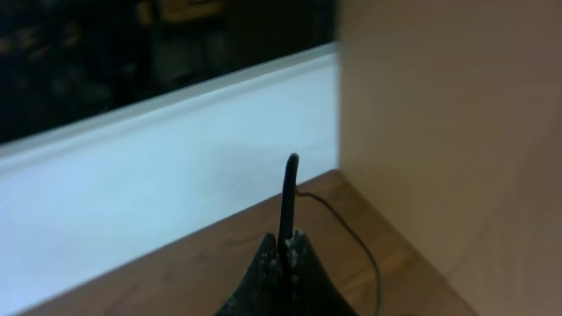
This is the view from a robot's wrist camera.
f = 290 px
Input: i need the depth for point <228, 85>
Output: 59 cm
Input: What's the extra depth of point <389, 183> beyond point <508, 45>?
Output: 34 cm
Input: please estimate depth for point <212, 191>
Output: 72 cm
Input: What's the range from the camera to point <416, 272>?
Output: 64 cm
Input: Looking at this photo, what's the depth of point <395, 253>?
Output: 68 cm
Input: For this image, determine the depth of point <288, 51>.
Output: 67 cm
